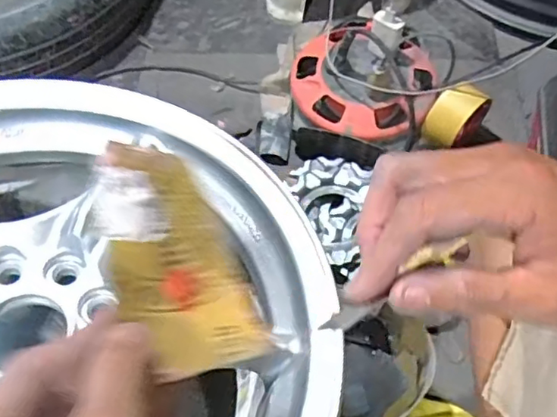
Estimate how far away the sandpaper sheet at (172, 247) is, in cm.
27.0
